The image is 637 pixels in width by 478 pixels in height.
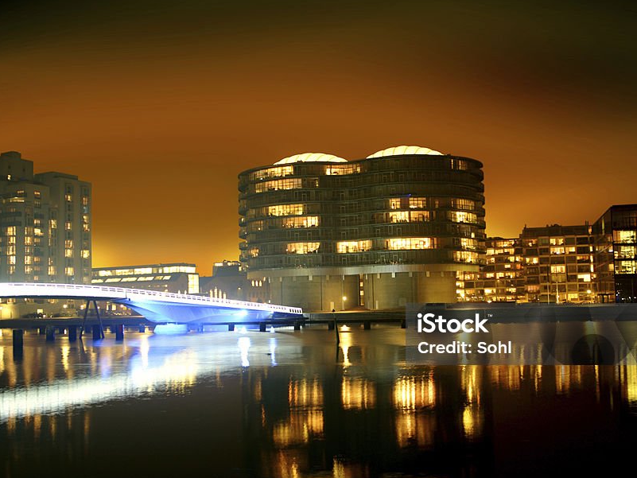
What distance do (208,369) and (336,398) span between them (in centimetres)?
1525

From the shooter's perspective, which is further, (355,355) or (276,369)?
(355,355)

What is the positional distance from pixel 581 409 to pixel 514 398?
137 inches

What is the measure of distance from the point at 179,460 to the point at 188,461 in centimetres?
35

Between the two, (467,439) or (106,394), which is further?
(106,394)

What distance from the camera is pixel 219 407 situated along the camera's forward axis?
26986 mm

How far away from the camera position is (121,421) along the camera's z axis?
24.0 meters

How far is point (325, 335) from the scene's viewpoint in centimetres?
7849

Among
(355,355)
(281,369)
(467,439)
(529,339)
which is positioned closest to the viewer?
(467,439)

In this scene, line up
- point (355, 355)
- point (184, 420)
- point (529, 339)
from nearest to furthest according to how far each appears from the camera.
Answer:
point (184, 420)
point (355, 355)
point (529, 339)

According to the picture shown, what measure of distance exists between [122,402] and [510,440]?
53.9 feet

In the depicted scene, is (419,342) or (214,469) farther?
(419,342)

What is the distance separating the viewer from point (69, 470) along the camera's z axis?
55.4ft

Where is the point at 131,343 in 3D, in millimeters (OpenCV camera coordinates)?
(-18865, 10614, 69581)

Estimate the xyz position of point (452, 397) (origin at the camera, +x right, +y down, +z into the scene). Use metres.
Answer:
(5.51, 6.49, 28.07)

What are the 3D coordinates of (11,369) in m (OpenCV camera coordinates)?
(-20.68, 8.80, 46.52)

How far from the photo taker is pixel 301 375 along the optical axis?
3703 centimetres

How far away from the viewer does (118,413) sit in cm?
2553

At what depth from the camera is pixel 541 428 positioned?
830 inches

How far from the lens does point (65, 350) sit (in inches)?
2540

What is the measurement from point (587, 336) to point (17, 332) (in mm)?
53335

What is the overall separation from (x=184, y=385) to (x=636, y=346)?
37709mm

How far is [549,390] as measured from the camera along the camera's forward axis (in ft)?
96.0
